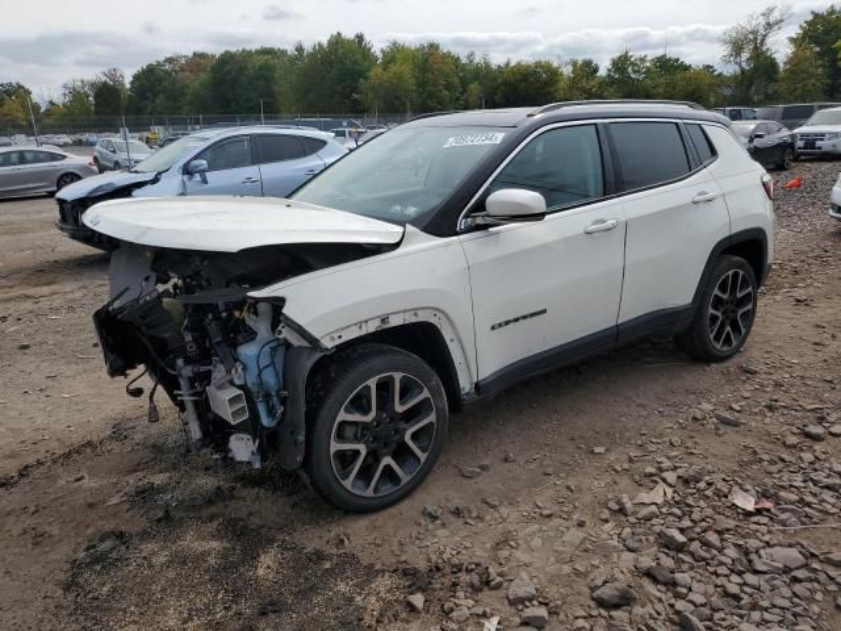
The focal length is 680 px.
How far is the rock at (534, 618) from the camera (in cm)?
253.5
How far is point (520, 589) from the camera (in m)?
2.674
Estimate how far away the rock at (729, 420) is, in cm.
405.5
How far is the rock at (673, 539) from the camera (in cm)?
293.2
